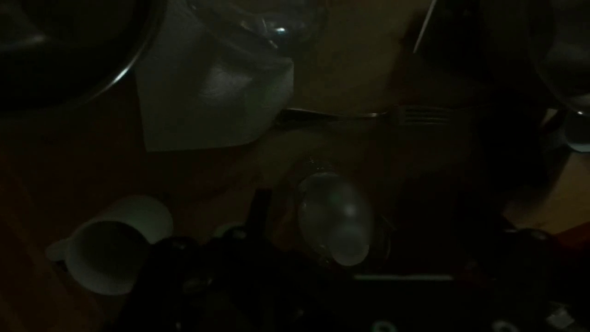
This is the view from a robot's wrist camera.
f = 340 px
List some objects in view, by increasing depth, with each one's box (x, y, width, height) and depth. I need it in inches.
1. clear plastic bottle: [295, 170, 79, 97], 10.1 in
2. metal bowl: [0, 0, 166, 114], 12.4 in
3. white mug: [46, 196, 127, 99], 14.7 in
4. white paper napkin: [136, 0, 157, 151], 15.1 in
5. metal bowl: [480, 0, 110, 116], 16.1 in
6. metal fork: [275, 105, 179, 23], 16.5 in

